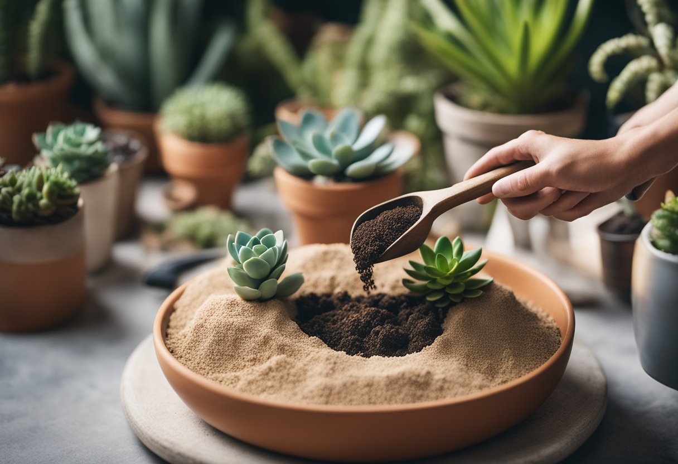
Prompt: Which is the more faraway one, the wooden scoop or the white ceramic planter @ (489, 135)?
Response: the white ceramic planter

Prompt: Can you measure the wooden scoop @ (435, 207) to the white ceramic planter @ (489, 135) in cm?
Response: 33 centimetres

Prompt: how far is it the terracotta pot rim @ (363, 410) to the small terracotta pot @ (332, 204)
I need it in cm.
Response: 37 centimetres

Prompt: The terracotta pot rim @ (363, 410) vs the small terracotta pot @ (332, 204): is the first one nearer the camera?
Response: yes

Prompt: need distance pixel (618, 386) to pixel (439, 271)
I need it in cm.
Response: 21 centimetres

Prompt: Pixel (439, 271) — depth in cm?
Response: 95 centimetres

